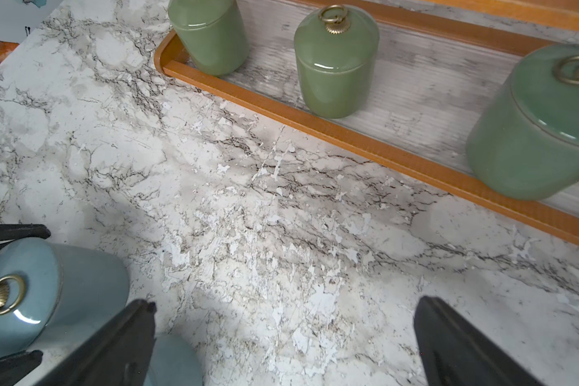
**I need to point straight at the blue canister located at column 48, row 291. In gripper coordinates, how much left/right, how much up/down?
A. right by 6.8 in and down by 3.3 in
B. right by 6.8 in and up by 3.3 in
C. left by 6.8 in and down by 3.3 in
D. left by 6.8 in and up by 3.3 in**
C

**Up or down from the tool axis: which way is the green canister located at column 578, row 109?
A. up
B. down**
A

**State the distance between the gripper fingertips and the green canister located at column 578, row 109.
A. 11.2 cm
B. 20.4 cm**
B

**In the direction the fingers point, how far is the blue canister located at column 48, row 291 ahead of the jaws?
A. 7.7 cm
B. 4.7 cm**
A

